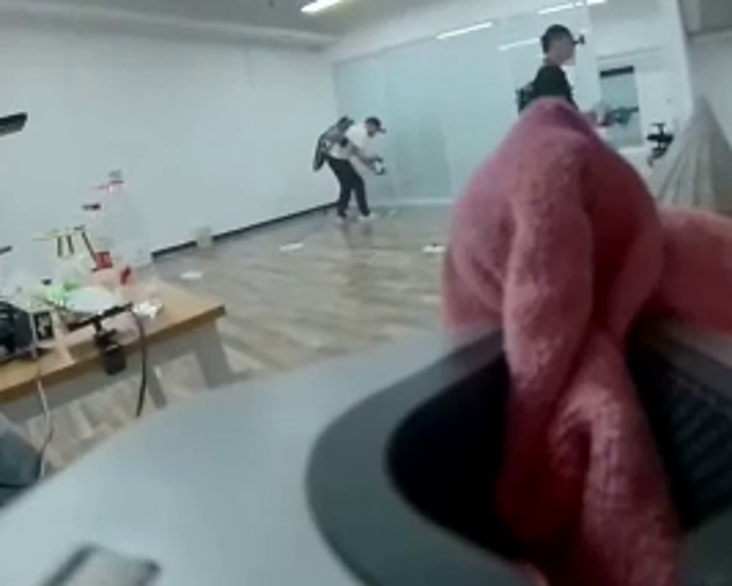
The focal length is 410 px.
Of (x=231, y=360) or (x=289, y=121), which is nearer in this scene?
(x=231, y=360)

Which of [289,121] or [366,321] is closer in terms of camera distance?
[366,321]

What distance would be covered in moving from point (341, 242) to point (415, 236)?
2.711 feet

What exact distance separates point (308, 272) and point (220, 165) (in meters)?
2.765

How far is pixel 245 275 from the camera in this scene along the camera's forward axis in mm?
4140

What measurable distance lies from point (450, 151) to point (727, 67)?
4.891 meters

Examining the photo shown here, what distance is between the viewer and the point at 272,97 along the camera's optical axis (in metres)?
5.830

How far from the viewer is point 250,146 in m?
5.867

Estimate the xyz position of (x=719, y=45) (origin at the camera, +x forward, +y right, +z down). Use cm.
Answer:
(396.6, 540.7, -360.2)

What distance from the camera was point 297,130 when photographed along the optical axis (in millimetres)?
6177

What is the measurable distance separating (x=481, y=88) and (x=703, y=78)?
13.261 feet

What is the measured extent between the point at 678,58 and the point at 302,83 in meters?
5.306

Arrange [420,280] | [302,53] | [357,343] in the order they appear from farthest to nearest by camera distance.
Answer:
1. [302,53]
2. [420,280]
3. [357,343]

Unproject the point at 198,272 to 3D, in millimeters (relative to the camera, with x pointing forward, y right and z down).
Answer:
(4530, -1665, -130)

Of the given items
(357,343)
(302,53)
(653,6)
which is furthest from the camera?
(302,53)

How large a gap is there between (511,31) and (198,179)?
4399 millimetres

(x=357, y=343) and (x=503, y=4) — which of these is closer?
(x=357, y=343)

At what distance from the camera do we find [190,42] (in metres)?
4.940

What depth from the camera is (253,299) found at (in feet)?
11.512

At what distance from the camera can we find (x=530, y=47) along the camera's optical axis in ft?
12.620

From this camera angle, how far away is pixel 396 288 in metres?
3.021

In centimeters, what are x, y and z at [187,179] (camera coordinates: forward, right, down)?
(549.3, -231.9, -126.2)

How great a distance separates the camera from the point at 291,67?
5.855 m
